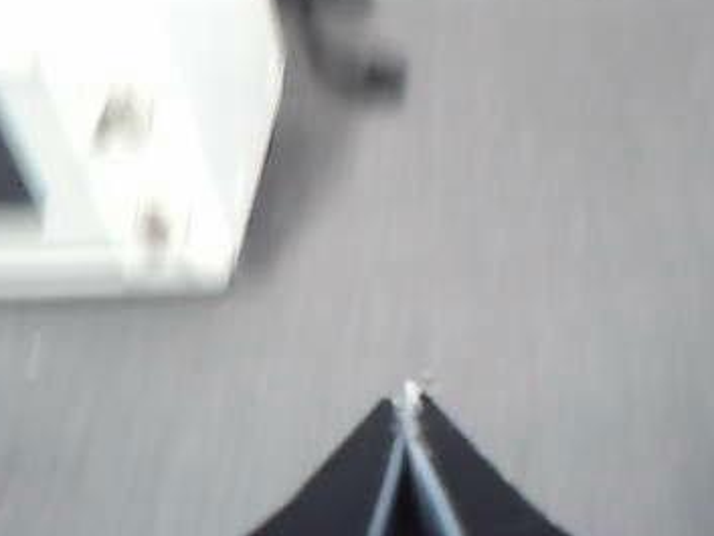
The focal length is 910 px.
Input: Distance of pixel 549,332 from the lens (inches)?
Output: Its depth is about 20.8 in.
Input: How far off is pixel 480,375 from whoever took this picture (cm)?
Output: That's 51.2 cm.
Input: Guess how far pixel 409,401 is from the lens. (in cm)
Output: I'd say 12.8 cm.
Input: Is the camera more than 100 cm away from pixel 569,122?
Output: no
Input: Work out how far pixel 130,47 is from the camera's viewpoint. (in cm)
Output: It's 43.8 cm away.
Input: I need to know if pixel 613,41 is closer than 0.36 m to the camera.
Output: no
